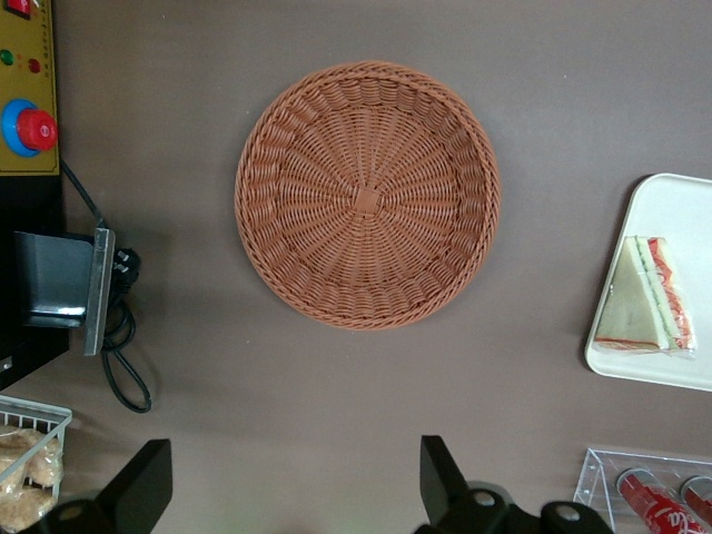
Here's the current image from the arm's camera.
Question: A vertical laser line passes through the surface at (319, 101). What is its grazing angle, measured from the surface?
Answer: 34°

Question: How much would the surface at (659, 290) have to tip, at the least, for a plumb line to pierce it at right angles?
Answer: 46°

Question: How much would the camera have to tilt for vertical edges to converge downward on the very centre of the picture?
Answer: 13°

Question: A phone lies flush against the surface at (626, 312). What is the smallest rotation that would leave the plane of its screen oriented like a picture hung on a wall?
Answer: 4°

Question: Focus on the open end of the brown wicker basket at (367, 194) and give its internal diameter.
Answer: 274mm

